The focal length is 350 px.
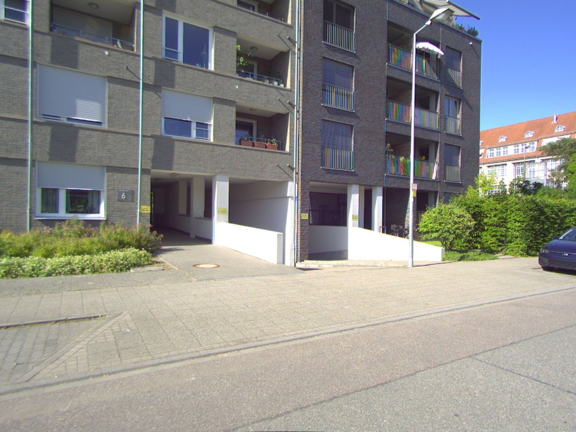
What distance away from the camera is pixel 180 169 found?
1399cm

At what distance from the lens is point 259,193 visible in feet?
62.0

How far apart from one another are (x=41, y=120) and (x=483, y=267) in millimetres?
14907

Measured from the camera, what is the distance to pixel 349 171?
712 inches

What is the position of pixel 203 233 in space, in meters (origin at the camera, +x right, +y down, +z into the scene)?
(-3.91, 0.78, 16.35)

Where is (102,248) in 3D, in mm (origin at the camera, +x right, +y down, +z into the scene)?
(-5296, 882, 10109)

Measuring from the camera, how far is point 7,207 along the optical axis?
11233 millimetres

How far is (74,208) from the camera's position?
12.4 meters

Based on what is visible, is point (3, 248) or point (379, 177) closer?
point (3, 248)

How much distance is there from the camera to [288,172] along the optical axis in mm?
16629

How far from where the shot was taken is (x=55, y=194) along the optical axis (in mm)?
12081

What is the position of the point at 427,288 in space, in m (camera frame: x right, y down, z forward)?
(3.08, 1.53, 7.79)

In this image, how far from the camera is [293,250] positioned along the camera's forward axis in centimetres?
1679

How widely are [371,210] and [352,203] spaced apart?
156 cm

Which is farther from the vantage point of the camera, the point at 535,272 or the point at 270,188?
the point at 270,188

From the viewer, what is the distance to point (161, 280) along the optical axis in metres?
7.61

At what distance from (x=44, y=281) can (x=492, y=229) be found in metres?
17.3

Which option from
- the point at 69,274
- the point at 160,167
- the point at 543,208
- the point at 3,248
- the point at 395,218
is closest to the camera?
the point at 69,274

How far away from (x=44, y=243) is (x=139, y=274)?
335cm

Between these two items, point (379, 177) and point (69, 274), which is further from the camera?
point (379, 177)

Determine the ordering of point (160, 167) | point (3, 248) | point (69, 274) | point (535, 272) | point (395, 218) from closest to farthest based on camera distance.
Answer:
point (69, 274)
point (3, 248)
point (535, 272)
point (160, 167)
point (395, 218)

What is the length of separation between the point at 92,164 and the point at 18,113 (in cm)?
252

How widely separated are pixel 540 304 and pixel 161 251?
10.3 metres
